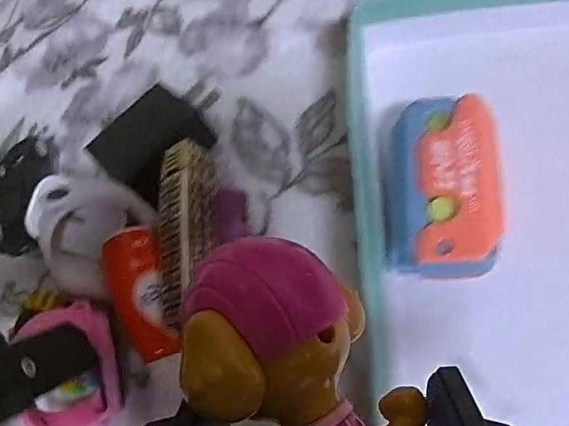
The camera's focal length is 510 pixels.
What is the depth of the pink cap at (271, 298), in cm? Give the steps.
Actual size ≈ 2.8 cm
Edges: (199, 264), (329, 326)
Apparent size = √((329 - 199)² + (326 - 264)²) = 144 px
Distance from the camera = focal length × actual size / apparent size = 510 × 2.8 / 144 = 9.9 cm
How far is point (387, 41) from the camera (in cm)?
22.9
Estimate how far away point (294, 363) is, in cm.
9.4
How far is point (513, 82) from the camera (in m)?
0.209
